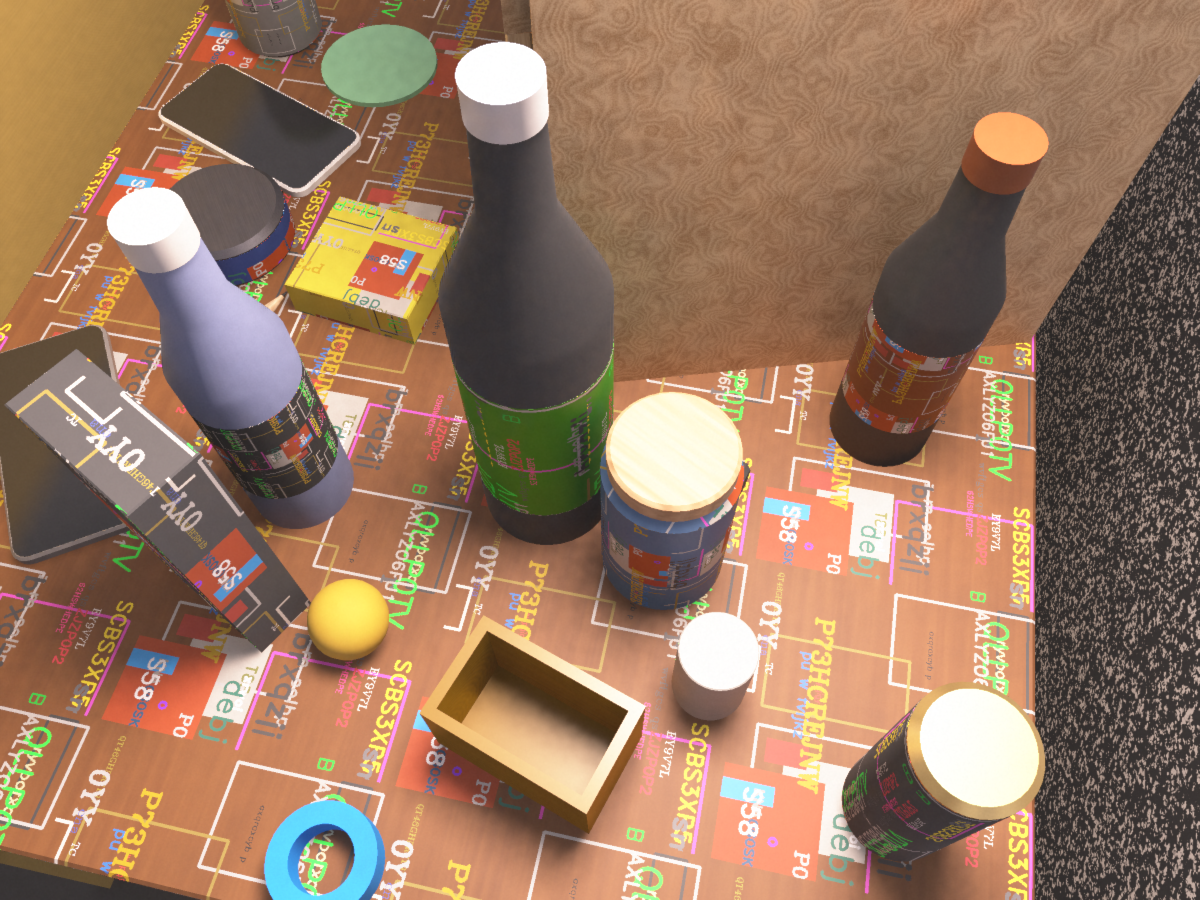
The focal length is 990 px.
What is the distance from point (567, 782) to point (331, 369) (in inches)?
11.76

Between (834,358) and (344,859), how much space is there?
1.327 ft

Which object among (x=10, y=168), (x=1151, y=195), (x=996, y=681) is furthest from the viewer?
(x=1151, y=195)

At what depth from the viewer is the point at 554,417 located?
1.481ft

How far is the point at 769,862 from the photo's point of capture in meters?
0.489

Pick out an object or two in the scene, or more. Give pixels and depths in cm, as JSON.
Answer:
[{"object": "box", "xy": [373, 270], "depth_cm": 63.6}, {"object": "cylinder", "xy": [714, 665], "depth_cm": 47.9}]

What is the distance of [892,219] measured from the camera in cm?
52.0

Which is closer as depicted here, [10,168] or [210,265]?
[210,265]

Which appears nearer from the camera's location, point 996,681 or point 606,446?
point 606,446

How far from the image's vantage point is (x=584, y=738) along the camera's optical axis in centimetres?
51.6

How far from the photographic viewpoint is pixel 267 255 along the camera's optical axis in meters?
0.657

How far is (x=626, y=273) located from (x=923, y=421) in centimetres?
18.5

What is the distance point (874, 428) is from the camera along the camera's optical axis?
56.4 cm

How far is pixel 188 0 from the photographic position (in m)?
1.094

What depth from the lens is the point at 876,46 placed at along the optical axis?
0.422 metres

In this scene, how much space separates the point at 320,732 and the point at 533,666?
12.4 centimetres

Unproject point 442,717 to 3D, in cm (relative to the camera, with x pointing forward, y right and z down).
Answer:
(46.5, -7.4, 12.5)

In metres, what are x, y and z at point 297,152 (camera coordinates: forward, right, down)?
(0.716, -0.218, -0.215)
